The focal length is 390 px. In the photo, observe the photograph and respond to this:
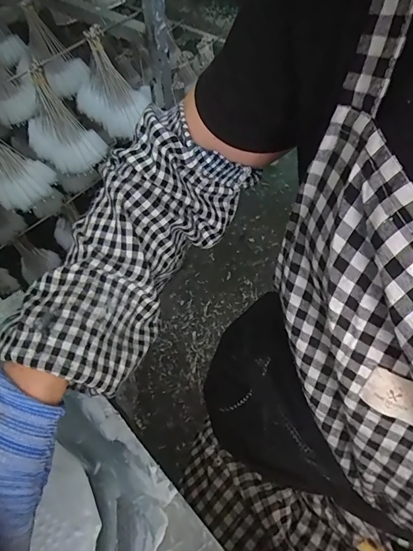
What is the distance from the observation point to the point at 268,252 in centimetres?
134.7

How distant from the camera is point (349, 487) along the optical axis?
0.342m

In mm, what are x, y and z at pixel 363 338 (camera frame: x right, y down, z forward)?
(94, 38, 231)

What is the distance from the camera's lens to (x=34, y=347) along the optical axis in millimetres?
260

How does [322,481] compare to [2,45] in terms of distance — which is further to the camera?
[2,45]

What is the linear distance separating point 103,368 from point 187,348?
2.900 feet

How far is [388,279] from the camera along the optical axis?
0.626ft

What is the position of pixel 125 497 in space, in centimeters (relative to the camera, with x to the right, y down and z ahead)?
(-6.9, 19.1, 33.4)

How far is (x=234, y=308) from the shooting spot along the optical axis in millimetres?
1229

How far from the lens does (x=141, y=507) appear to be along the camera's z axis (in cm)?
32.8

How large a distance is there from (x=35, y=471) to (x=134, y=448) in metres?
0.118

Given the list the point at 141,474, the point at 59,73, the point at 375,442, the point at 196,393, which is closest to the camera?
the point at 375,442

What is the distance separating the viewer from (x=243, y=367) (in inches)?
17.00

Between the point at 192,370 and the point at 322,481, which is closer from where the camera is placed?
the point at 322,481

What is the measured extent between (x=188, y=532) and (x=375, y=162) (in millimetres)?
309

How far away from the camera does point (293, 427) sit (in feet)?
1.198

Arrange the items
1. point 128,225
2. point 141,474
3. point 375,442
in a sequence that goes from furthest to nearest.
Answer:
1. point 141,474
2. point 128,225
3. point 375,442

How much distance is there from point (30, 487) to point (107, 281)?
147 mm

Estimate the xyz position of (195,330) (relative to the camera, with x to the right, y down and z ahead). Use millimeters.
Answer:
(-33, 169, 1192)

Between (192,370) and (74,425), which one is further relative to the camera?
(192,370)

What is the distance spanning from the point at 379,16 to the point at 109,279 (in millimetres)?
237

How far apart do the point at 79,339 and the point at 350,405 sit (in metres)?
0.192

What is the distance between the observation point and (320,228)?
0.235 meters
